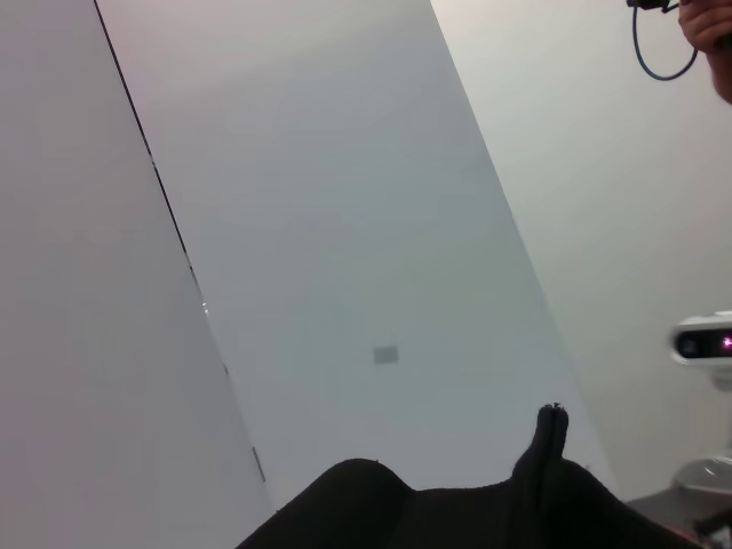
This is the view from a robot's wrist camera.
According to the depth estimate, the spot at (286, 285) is 35.7 inches from the camera.
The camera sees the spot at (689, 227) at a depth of 34.8 inches.
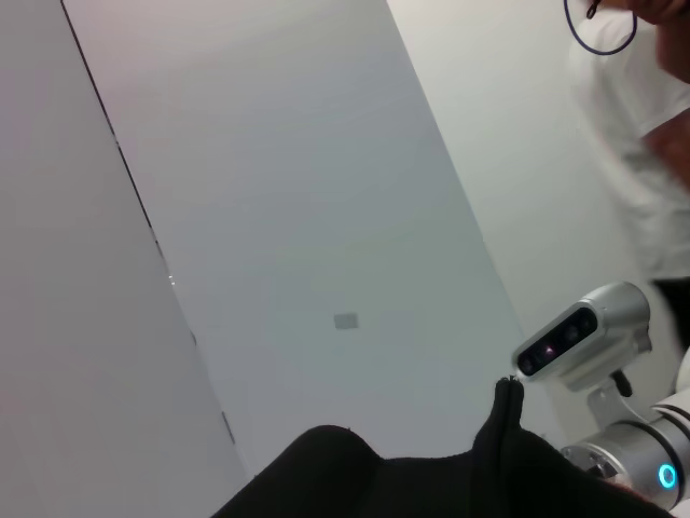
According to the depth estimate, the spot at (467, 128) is 33.8 inches from the camera.
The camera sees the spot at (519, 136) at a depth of 33.6 inches.
